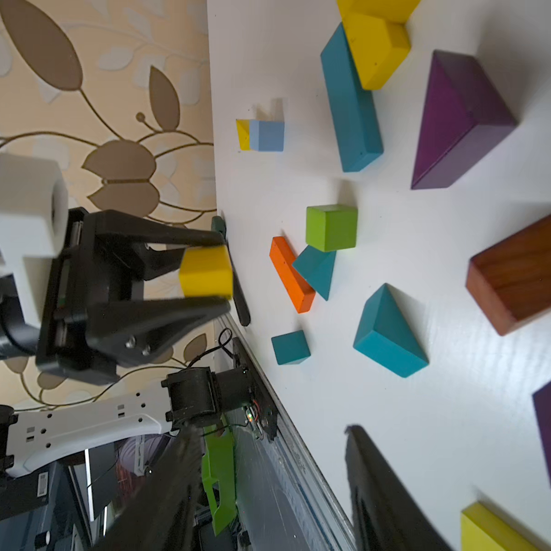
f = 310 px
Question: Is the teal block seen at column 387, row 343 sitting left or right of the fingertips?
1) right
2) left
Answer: 1

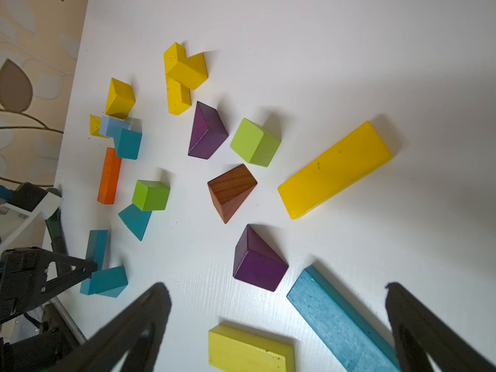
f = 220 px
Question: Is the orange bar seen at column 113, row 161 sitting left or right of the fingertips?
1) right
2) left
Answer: 2

